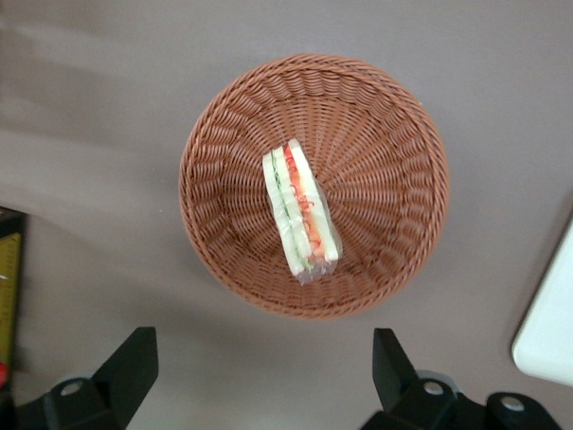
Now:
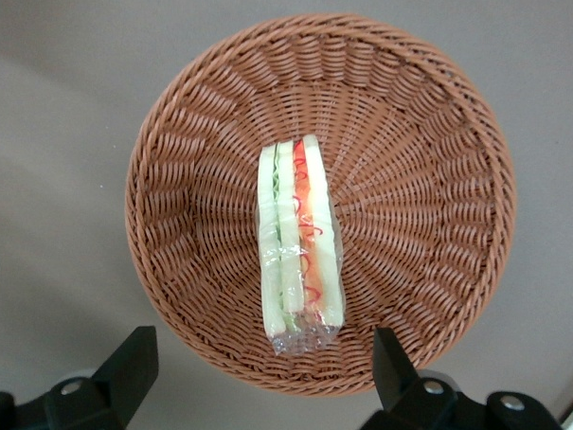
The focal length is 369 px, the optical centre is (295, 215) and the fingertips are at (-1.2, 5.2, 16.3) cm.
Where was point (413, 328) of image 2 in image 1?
[399, 253]
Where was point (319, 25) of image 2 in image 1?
[278, 67]
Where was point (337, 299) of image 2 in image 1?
[332, 243]
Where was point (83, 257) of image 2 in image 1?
[161, 262]
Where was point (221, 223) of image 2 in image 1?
[248, 215]
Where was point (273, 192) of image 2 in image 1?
[277, 185]
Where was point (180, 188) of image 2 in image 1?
[215, 198]
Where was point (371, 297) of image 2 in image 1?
[367, 240]
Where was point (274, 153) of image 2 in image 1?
[271, 158]
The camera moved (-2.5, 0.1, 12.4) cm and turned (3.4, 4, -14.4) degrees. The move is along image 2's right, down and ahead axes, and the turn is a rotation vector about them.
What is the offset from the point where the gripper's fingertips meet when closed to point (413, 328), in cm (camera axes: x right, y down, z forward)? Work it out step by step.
Same point in image 1: (399, 253)
Lens distortion: small
Without the rotation = (399, 253) rotated by (-3.4, -4, 14.4) degrees = (358, 296)
Parallax in x = 358 − 413 = -55 px
Pixels from centre = 358 − 295 = 63 px
Depth = (focal length × move right − pixels from centre × move ahead) ÷ parallax = (369 × (-2.5) − 63 × 12.4) ÷ (-55) = (-922.5 − 781.2) ÷ (-55) = -1703.7 ÷ (-55) = 31.0 cm
Right of the camera = (x − centre x) × depth ÷ focal length = (413 − 295) × 31.0 ÷ 369 = 9.9 cm
Down from the camera = (y − centre y) × depth ÷ focal length = (328 − 215) × 31.0 ÷ 369 = 9.5 cm
From the fingertips = (right, down, depth) − fingertips = (9.9, 9.5, 31.0) − (-1.2, 5.2, 16.3) = (11.1, 4.3, 14.7) cm
Between the fingers? no
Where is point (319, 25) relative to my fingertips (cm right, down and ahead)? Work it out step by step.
Same point in image 1: (278, 67)
Lens distortion: small
Without the rotation = (278, 67) rotated by (-3.4, -4, 14.4) degrees = (287, 89)
Parallax in y = 89 − 25 = 64 px
Pixels from centre = 89 − 215 = -126 px
Depth = (focal length × move down − pixels from centre × move ahead) ÷ parallax = (369 × 0.1 − (-126) × 12.4) ÷ 64 = (36.9 − (-1562.4)) ÷ 64 = 1599.3 ÷ 64 = 25.0 cm
Right of the camera = (x − centre x) × depth ÷ focal length = (319 − 295) × 25.0 ÷ 369 = 1.6 cm
Down from the camera = (y − centre y) × depth ÷ focal length = (25 − 215) × 25.0 ÷ 369 = -12.9 cm
From the fingertips = (right, down, depth) − fingertips = (1.6, -12.9, 25.0) − (-1.2, 5.2, 16.3) = (2.8, -18.1, 8.7) cm
Between the fingers? no
